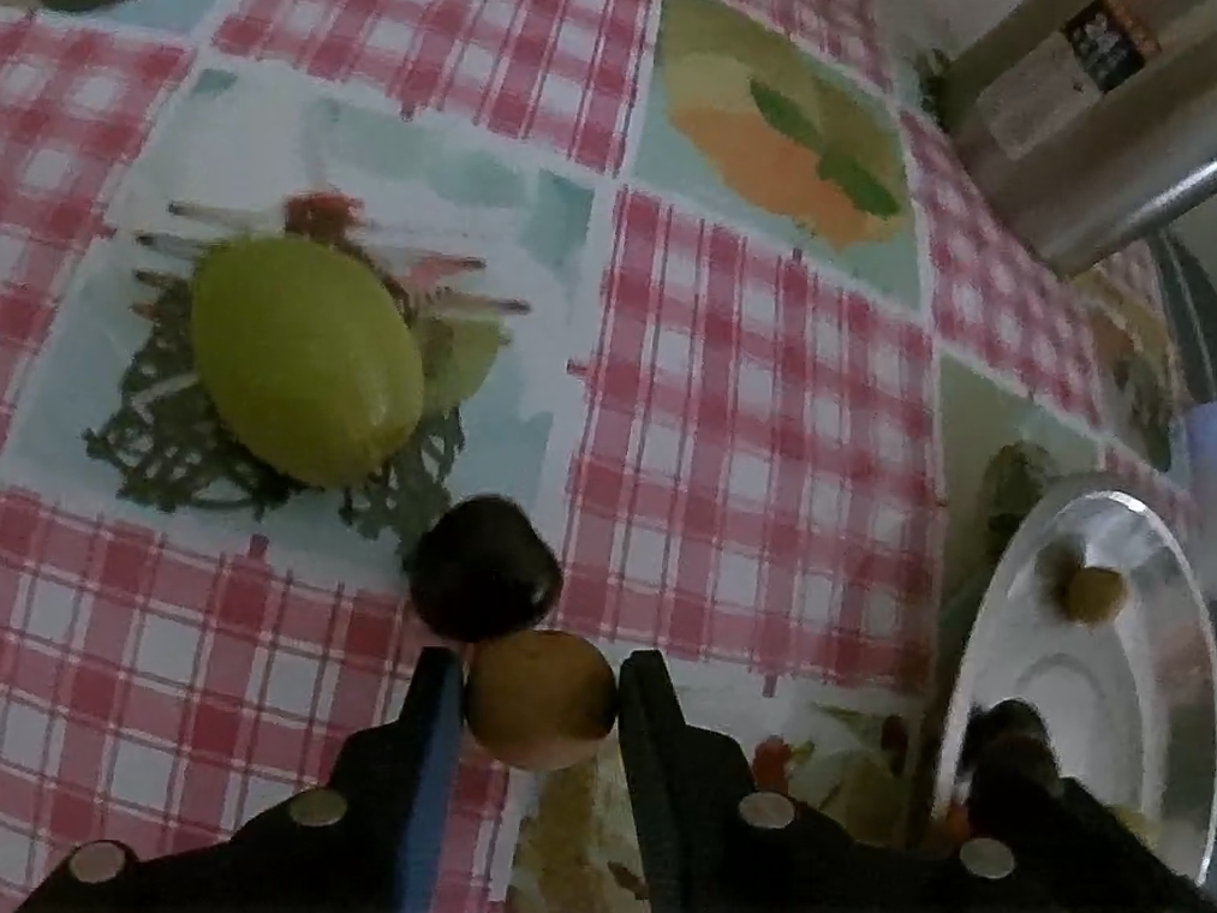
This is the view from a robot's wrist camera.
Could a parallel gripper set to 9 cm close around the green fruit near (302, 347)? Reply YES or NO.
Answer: YES
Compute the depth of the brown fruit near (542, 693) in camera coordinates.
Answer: 12.0 cm
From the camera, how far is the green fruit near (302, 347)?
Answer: 11.9 cm
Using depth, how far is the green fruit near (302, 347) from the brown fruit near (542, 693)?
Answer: 7.1 cm
